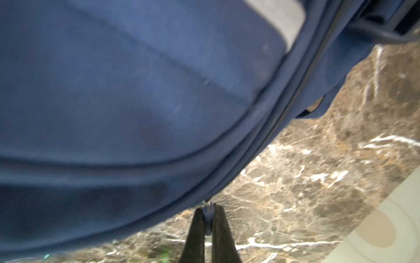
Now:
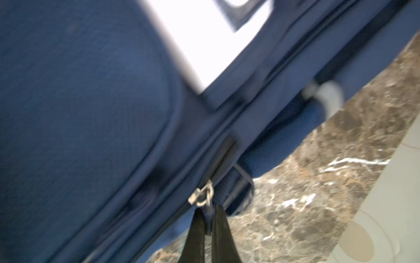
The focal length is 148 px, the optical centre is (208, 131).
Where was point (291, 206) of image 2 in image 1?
[319, 180]
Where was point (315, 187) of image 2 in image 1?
[349, 164]
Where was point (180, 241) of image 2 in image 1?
hidden
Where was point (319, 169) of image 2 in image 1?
[359, 144]
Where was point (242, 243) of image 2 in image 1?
[263, 211]
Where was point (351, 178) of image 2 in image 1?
[391, 159]
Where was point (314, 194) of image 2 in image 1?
[347, 171]
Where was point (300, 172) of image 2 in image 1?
[337, 145]
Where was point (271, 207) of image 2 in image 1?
[298, 179]
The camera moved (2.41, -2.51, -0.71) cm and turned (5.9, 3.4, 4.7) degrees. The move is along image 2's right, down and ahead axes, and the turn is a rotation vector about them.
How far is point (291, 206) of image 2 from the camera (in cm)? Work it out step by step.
Match in image 1: (319, 180)
Lens distortion: small, but non-square pixels can throw off triangulation
Depth by eye: about 18.9 cm
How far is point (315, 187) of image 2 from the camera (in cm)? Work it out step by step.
Match in image 1: (349, 164)
Lens distortion: small
With the camera's turn undone = (349, 164) rotated by (-5.9, -3.4, -4.7) degrees = (339, 167)
Shift in x = 339 - 315 = 24 px
Pixels from centre = 339 - 208 = 131 px
Depth = (focal length * move right - pixels from centre * move ahead) / shift = (148 * 2.41 - 131 * (-0.71)) / 24 = (356.68 - (-93.01)) / 24 = 449.69 / 24 = 18.7 cm
